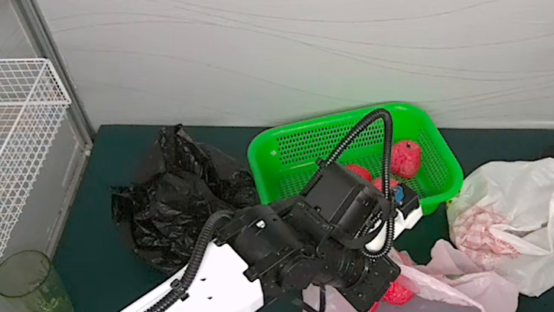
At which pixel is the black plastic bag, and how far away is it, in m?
(167, 208), 0.977 m
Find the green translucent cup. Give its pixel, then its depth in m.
(27, 274), 0.855 m
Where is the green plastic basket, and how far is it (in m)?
(288, 156), 1.158 m
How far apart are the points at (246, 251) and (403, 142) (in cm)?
69.2
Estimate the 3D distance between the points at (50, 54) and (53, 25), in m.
0.055
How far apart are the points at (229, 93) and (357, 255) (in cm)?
64.7
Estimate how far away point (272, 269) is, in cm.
49.0
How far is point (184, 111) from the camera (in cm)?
122.4
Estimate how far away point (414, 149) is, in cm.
113.7
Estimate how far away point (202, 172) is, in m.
0.999
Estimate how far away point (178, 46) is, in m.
1.094
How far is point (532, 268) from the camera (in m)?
0.949
